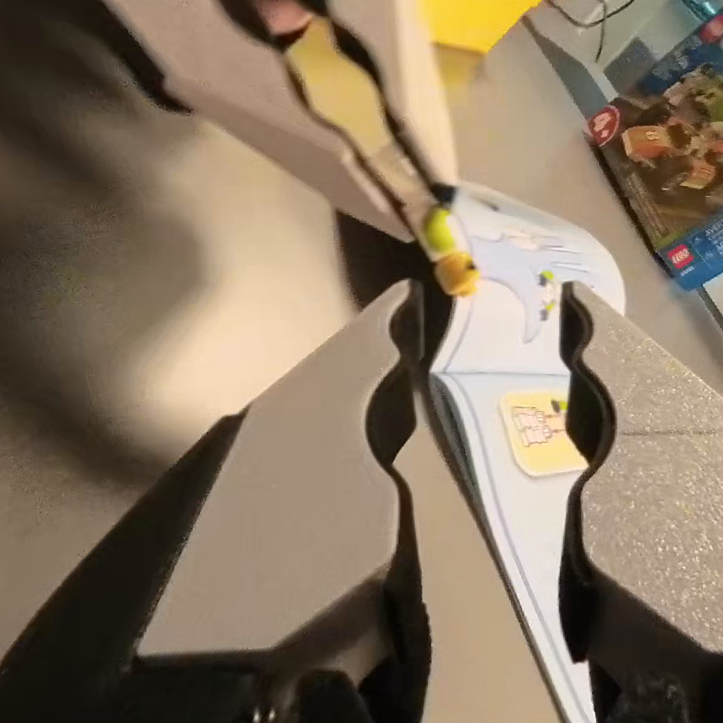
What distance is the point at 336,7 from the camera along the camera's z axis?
0.470 feet

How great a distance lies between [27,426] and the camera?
14.9 centimetres

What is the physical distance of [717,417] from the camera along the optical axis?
0.280 ft

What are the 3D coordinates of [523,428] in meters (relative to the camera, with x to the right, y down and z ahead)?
(0.060, 0.023, 0.221)

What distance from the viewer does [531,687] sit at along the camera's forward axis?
0.561 feet

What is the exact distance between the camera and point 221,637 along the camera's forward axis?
0.07 m

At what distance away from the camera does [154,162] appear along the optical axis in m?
0.21

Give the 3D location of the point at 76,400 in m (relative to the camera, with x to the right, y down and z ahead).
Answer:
(-0.060, 0.008, 0.157)

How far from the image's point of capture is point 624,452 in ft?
0.27

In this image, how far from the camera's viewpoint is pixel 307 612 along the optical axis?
0.07m

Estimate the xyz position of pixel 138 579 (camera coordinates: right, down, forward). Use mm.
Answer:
(-23, 24, 78)

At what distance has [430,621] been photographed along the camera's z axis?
168 mm
